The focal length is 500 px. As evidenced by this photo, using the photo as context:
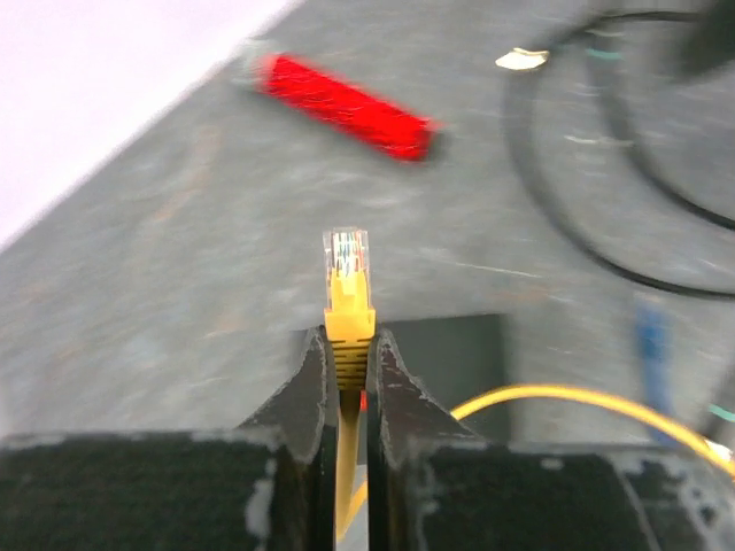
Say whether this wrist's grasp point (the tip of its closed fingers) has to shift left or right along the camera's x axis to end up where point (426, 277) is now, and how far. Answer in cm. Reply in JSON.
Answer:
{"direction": "right", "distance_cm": 5.0}

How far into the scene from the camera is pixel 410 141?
1.294 feet

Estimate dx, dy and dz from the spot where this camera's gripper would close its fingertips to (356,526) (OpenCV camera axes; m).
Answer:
(-0.004, 0.160, 0.202)

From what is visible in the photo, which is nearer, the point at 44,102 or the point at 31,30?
the point at 31,30

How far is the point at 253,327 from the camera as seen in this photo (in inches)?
16.71

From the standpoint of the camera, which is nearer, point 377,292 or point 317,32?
point 377,292

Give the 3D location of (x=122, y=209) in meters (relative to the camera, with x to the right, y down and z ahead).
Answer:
(-0.254, -0.068, 0.511)

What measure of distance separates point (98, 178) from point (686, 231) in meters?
0.554

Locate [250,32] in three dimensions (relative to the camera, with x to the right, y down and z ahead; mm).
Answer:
(-125, -260, 531)

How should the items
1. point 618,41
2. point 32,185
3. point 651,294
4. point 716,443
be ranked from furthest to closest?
point 32,185 > point 618,41 > point 651,294 > point 716,443

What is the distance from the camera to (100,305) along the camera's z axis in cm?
48.4

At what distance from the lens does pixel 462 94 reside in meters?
0.429

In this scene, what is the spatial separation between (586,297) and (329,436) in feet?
1.044

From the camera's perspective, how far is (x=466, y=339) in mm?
342

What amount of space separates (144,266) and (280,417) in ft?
1.470

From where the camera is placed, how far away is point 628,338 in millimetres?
335

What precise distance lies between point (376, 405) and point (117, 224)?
1.636 feet

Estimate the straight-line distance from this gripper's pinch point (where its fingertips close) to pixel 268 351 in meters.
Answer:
0.280

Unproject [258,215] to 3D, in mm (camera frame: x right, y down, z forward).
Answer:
(-100, -55, 457)

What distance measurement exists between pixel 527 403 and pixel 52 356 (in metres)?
0.444

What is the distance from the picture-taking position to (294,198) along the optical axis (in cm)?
45.0

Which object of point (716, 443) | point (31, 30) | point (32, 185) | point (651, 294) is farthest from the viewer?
point (32, 185)

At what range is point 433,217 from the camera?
0.403 m

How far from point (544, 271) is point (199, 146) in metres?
0.356

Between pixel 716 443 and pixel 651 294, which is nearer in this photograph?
pixel 716 443

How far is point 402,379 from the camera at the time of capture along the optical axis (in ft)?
0.335

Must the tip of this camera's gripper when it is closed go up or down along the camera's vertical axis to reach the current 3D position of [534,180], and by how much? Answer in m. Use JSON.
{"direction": "up", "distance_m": 0.092}
